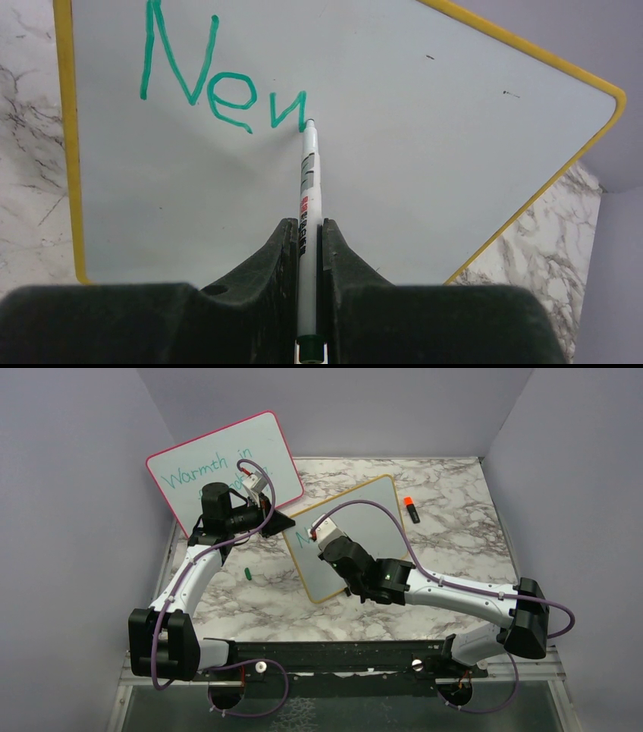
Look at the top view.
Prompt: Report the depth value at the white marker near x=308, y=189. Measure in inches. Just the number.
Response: 6.1

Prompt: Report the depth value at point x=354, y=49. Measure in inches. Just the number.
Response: 6.8

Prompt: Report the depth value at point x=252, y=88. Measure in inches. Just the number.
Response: 7.0

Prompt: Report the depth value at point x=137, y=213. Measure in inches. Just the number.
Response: 8.7

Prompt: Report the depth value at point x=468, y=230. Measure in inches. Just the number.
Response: 11.9

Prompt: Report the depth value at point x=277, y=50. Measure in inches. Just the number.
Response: 6.6

